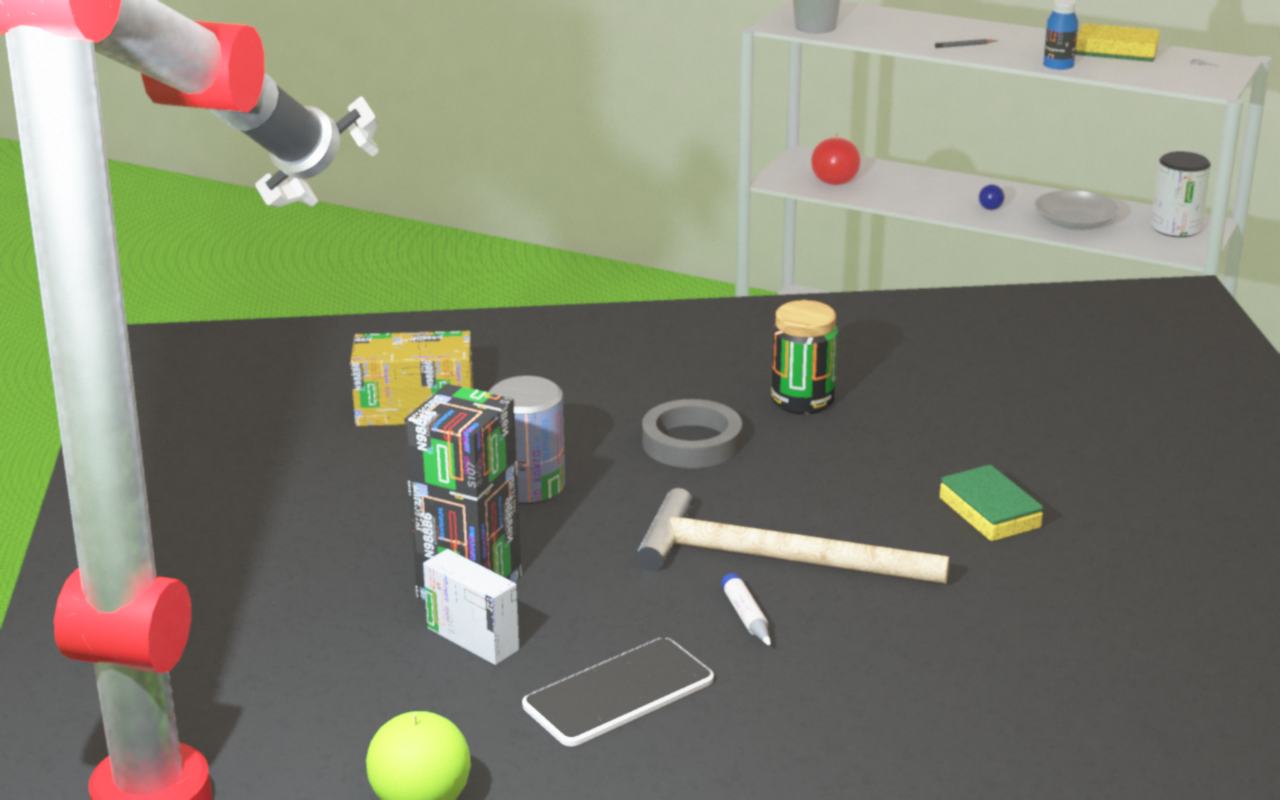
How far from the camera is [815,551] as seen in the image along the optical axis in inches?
73.94

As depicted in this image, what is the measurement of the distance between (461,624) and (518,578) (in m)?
0.119

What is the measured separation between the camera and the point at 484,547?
1795 mm

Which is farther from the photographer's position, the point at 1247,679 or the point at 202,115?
the point at 202,115

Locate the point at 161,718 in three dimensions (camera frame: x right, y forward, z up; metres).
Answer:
(-0.367, 1.529, -0.244)

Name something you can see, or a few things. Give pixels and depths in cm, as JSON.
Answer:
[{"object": "jar", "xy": [804, 357], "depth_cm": 211.2}, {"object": "box", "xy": [464, 481], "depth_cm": 175.9}]

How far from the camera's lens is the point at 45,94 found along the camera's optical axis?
4.253ft

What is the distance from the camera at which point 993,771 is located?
162.4 cm

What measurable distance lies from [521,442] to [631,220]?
273.2 centimetres

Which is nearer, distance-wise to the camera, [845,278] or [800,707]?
[800,707]

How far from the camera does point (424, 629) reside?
1804 millimetres

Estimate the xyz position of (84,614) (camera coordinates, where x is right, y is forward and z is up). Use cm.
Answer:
(-41.0, 147.4, -15.8)

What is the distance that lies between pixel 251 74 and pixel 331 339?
0.723 meters

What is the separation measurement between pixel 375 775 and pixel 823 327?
0.774 m

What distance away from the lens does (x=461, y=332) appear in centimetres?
216.0

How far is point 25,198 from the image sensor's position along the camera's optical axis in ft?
16.624

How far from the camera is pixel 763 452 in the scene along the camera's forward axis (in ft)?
6.828

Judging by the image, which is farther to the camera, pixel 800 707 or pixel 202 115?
pixel 202 115
